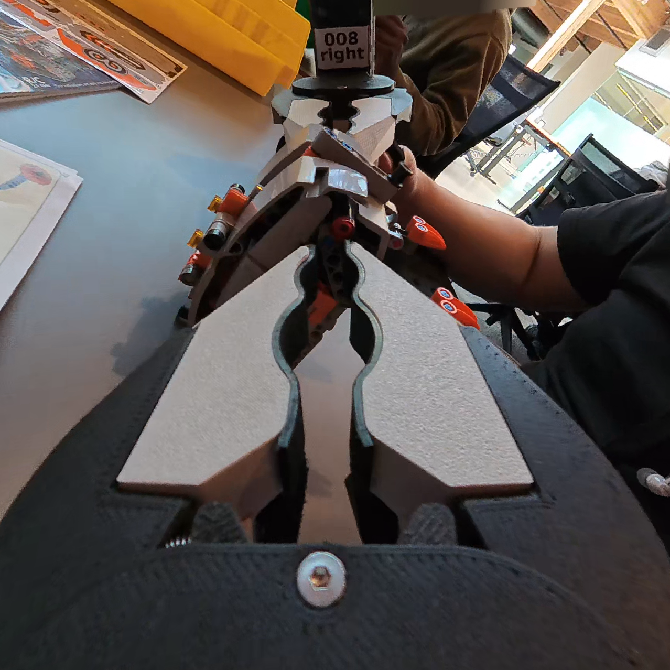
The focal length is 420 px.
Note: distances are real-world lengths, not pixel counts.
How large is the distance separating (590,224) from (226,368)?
43.5 cm

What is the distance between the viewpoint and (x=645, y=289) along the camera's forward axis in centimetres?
33.6

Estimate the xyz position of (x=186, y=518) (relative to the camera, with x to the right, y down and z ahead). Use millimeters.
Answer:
(-22, 26, 65)

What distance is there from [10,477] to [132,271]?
0.360ft

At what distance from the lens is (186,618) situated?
52 mm

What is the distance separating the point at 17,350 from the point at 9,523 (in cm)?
12.6

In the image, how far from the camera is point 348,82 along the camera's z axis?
0.899ft

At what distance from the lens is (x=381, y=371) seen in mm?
86

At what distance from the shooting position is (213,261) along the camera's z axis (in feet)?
0.536

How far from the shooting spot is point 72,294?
18.9 cm

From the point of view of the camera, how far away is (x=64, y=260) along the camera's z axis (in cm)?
19.7

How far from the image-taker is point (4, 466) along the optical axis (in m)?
0.142

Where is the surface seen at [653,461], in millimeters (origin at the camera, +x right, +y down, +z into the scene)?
(215, 80, 298)

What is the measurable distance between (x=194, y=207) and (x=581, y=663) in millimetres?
291

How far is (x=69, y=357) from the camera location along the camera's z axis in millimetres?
173

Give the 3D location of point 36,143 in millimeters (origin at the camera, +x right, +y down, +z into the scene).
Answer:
(-171, -112, 229)
